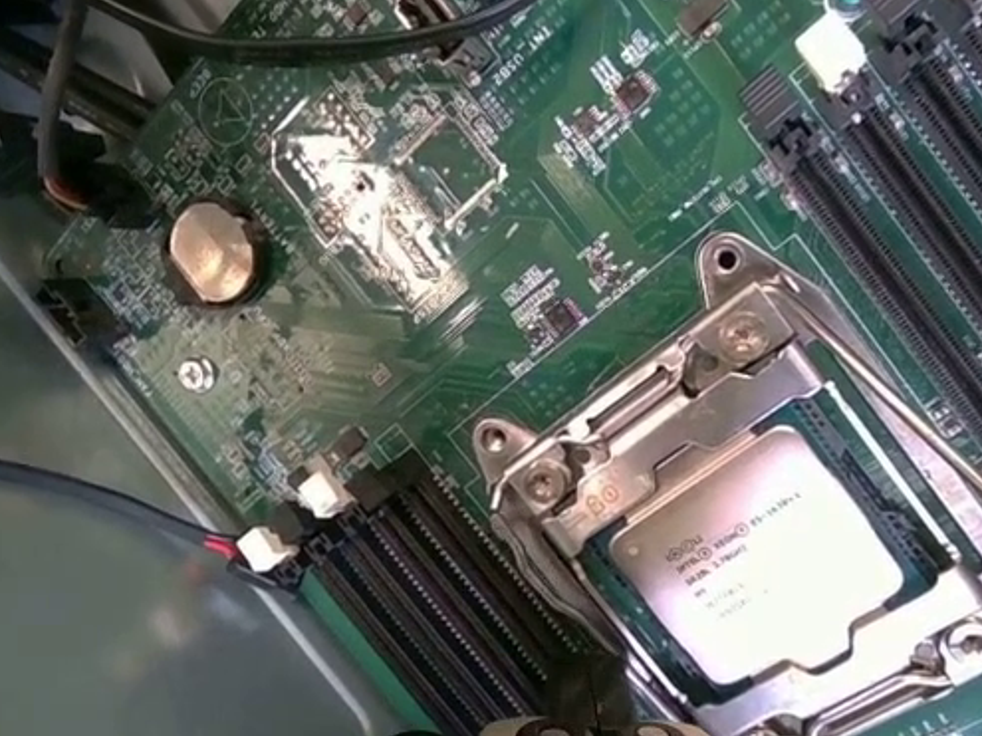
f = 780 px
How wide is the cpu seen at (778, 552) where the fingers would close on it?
My estimate is 4 cm.
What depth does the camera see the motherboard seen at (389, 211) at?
Somewhere near 15 cm.
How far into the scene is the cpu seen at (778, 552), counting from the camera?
It's 15 cm away.
